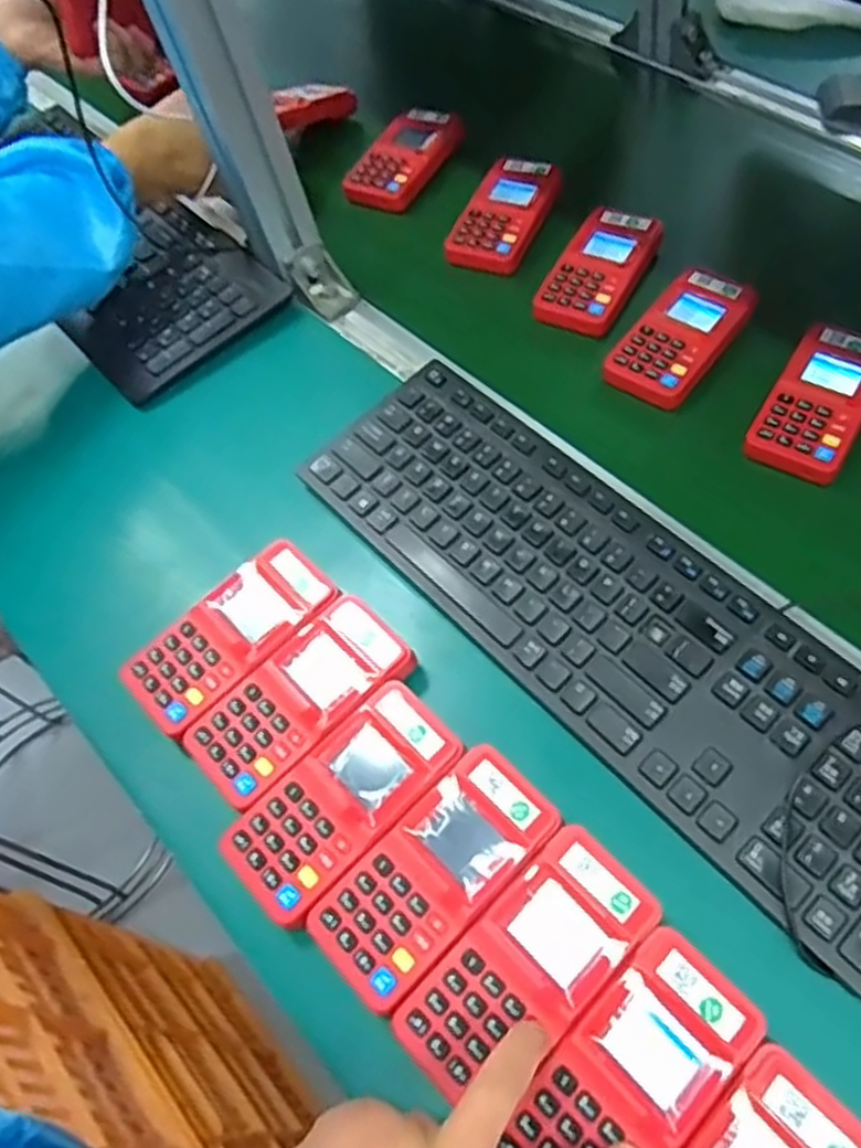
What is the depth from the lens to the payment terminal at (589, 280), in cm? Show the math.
Edges: (634, 214), (561, 328)
Real size parallel to the image plane ≈ 10.6 cm
Apparent size = √((634 - 561)² + (328 - 214)²) = 135 px
Focal length ≈ 820 px
Depth = focal length · real size / apparent size = 820 · 10.6 / 135 = 64.4 cm
